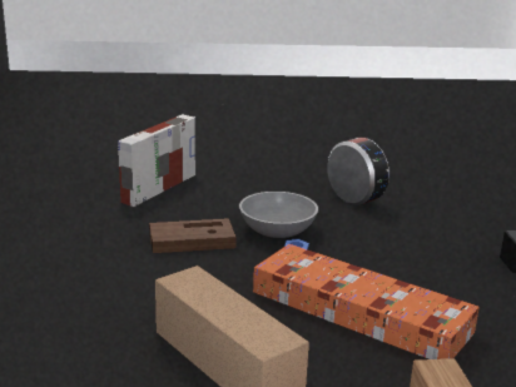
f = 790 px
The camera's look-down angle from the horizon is 23 deg.
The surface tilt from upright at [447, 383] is 90 deg.
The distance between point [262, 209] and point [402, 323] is 31 centimeters.
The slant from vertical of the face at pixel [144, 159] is 0 deg.
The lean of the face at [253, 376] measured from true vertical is 0 deg.
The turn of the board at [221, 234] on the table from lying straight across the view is 11 deg.
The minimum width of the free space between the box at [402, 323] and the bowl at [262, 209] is 5 centimeters.
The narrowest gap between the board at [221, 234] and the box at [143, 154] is 8 centimeters.
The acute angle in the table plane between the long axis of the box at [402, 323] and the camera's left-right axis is 34 deg.
